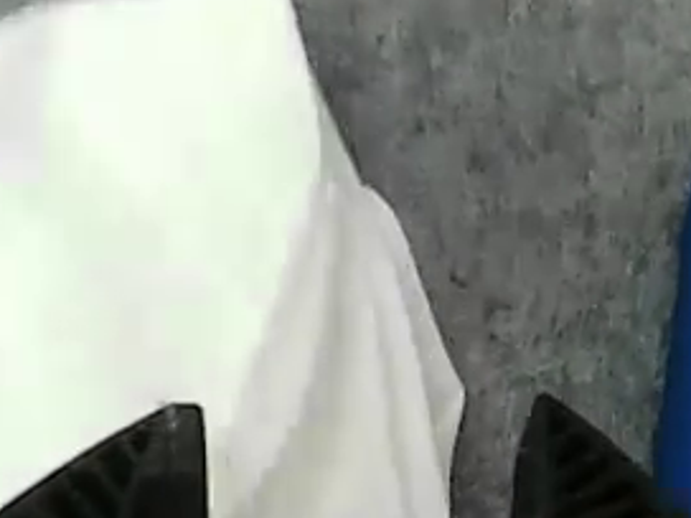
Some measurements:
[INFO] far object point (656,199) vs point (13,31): Point (656,199).
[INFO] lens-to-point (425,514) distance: 0.182m.
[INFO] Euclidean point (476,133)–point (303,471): 0.062m.
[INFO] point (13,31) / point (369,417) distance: 0.079m.
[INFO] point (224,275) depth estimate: 0.175m.
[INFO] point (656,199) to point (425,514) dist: 0.069m.
